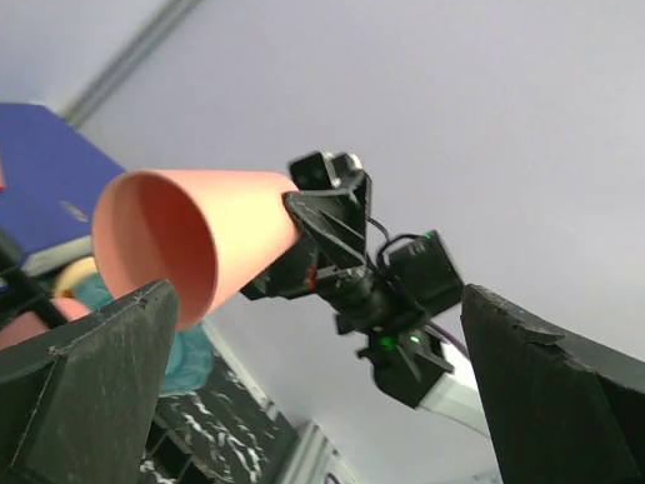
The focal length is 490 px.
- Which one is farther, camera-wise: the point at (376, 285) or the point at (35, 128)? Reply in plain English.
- Out of the point at (376, 285) and the point at (35, 128), the one further from the camera is the point at (35, 128).
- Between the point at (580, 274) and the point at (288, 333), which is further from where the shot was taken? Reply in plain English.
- Of the point at (288, 333) and the point at (580, 274), the one with the larger depth is the point at (288, 333).
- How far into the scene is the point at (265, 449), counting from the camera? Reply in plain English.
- The camera sees the point at (265, 449) at a depth of 77.9 centimeters.
